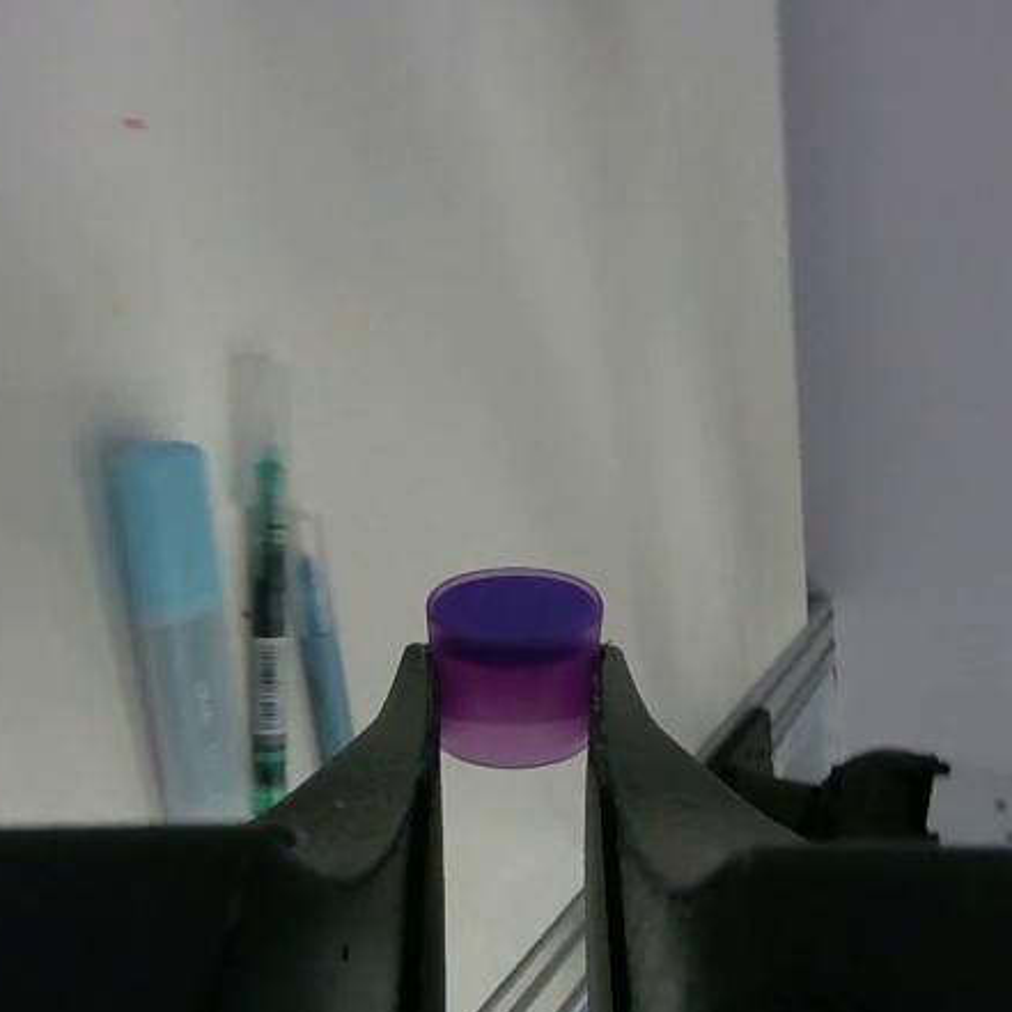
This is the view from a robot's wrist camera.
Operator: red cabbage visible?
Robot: no
